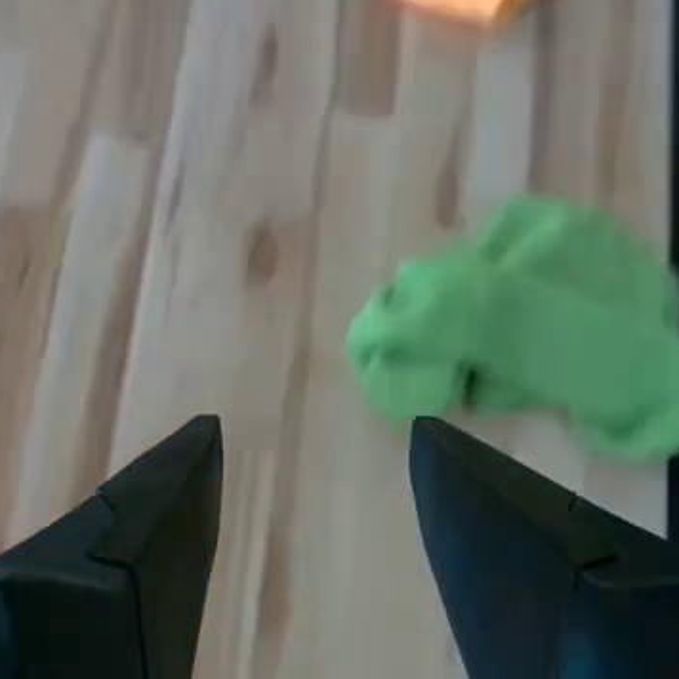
(1) Which way is the green towel at column 540, row 355, left or right of the gripper jaws? Answer in JSON.
Solution: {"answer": "right"}
(2) Measured only along the gripper's pointing direction, how far away from the fingertips is the green towel at column 540, row 355 (inches)? Answer in JSON.
Solution: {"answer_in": 7.9}
